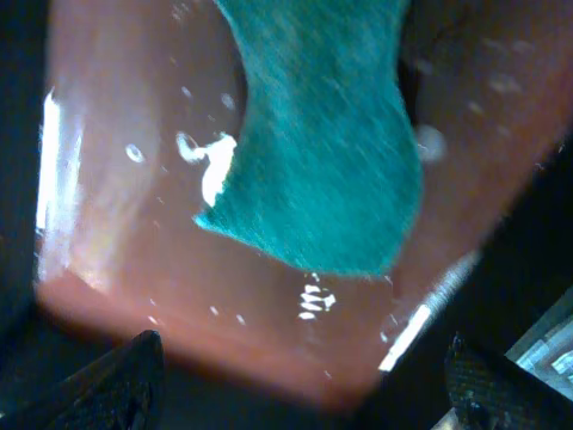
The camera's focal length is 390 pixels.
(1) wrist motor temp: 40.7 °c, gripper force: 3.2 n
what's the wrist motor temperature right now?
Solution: 40.7 °c
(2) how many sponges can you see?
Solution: just one
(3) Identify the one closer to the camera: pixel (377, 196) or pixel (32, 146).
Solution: Pixel (377, 196).
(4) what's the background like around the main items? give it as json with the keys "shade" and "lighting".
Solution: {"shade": "very dark", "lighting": "dim with bright reflections"}
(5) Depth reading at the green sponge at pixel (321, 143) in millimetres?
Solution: 107 mm.
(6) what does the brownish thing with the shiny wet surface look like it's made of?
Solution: it looks like smooth glazed ceramic or glossy plastic.
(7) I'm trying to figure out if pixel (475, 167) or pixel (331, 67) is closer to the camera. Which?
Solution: Pixel (331, 67).
